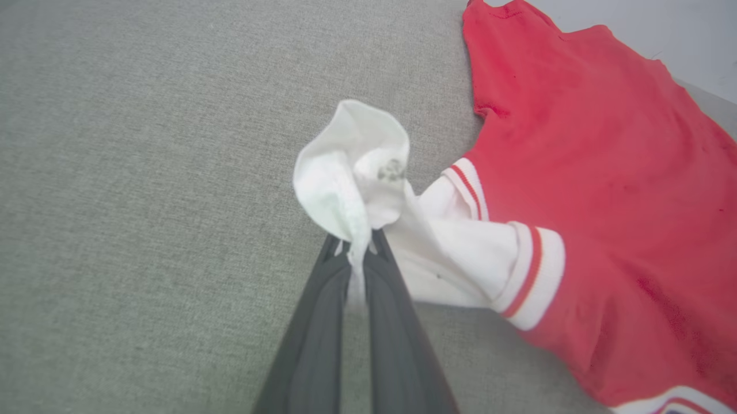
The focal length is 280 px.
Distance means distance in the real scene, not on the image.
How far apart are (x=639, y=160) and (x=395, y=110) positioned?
206mm

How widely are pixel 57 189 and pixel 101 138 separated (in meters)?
0.035

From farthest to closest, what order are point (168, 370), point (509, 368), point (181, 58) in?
point (181, 58) → point (509, 368) → point (168, 370)

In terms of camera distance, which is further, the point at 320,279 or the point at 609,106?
the point at 609,106

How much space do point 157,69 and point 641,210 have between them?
353 millimetres

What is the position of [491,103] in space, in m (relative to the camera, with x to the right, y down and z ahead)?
(0.096, -0.072, 0.214)

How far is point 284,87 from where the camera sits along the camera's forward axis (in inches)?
7.71

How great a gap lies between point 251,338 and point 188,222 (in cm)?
6.7

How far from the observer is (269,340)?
0.128 m

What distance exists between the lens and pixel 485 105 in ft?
0.703

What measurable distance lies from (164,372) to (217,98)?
6.10 inches

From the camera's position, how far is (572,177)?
0.656 feet

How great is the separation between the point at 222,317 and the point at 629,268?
22.7cm

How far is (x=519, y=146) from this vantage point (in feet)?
0.670

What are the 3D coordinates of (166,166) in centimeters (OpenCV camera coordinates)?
(-11.0, -1.7, 15.3)

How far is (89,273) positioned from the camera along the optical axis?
126 millimetres

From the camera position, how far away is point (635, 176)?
0.210 meters

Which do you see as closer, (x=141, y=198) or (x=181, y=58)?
(x=141, y=198)

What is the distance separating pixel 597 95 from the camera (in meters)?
0.251

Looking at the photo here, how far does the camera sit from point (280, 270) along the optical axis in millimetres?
141

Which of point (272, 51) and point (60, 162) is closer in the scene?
point (60, 162)

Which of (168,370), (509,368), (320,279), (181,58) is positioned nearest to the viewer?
(320,279)

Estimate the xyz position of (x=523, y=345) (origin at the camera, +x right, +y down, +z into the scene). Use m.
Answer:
(0.084, 0.079, 0.147)
